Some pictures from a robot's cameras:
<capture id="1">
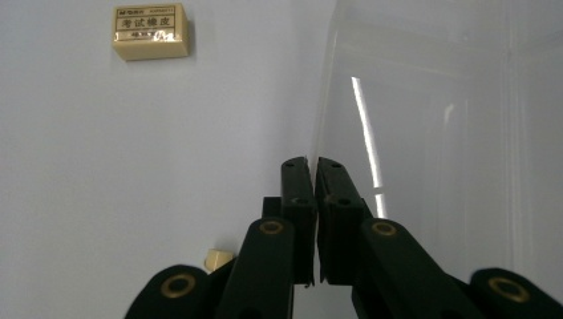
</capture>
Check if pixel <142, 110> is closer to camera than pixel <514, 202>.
No.
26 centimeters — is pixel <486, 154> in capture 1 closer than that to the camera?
Yes.
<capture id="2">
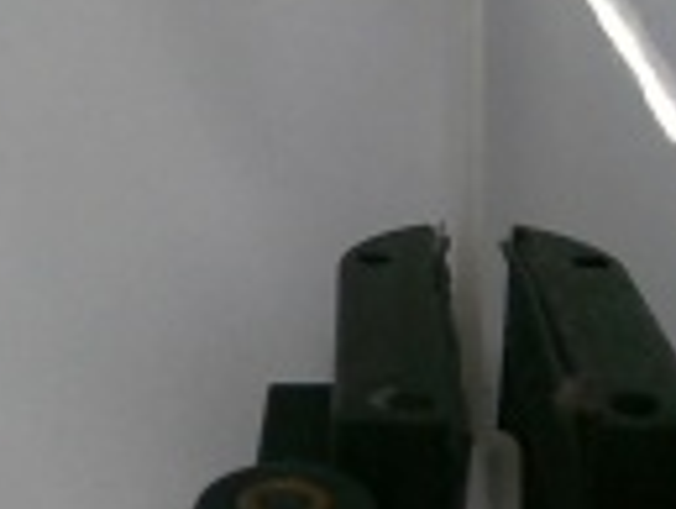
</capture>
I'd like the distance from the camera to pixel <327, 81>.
The depth is 12.0 centimeters.
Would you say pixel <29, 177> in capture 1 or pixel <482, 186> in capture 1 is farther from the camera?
My answer is pixel <29, 177> in capture 1.
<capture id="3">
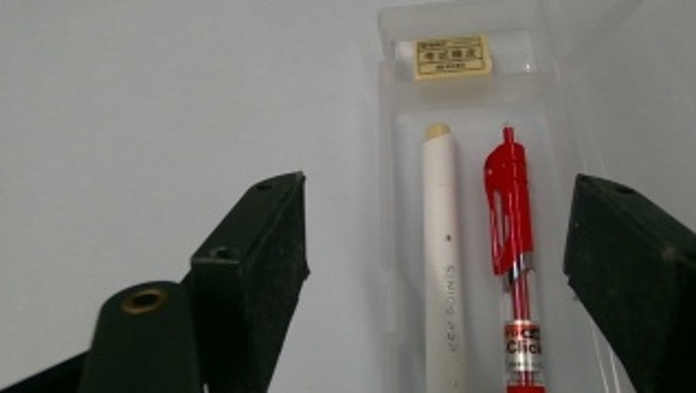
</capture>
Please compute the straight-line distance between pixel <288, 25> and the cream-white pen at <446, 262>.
14.7 centimeters or so.
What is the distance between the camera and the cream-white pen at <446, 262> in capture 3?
16.7 centimeters.
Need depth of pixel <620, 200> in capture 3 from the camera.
The camera is 8.2 centimeters from pixel <620, 200> in capture 3.
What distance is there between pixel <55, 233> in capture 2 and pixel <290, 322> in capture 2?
Around 2.5 centimeters.
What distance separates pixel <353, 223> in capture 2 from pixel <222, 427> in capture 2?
Somewhere around 2.5 centimeters.
